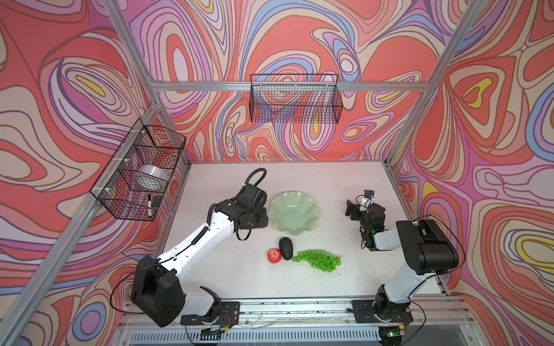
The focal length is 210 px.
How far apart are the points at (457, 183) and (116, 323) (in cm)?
131.0
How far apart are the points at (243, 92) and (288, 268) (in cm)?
79.1
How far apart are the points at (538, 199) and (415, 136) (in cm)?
57.4
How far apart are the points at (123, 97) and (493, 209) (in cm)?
130.3
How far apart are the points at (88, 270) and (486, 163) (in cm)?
127.1
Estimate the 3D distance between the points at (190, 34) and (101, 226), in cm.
74.2
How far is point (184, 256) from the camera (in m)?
0.444
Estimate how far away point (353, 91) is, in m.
0.980
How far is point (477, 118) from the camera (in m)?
0.724
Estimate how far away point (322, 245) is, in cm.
92.0
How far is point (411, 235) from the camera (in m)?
0.523
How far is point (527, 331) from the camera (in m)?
0.581
